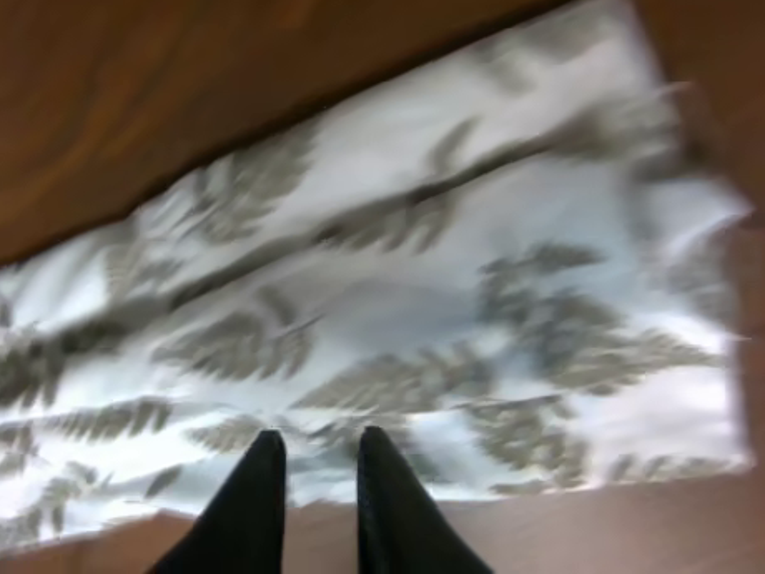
Input: How far laterally do the gripper fingers have to travel to be aligned with the fabric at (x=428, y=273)? Use cm.
Output: 5.0 to the right
Input: What's the approach distance from the fingertips to the fabric? Use cm. Just the number.
Output: 16.1
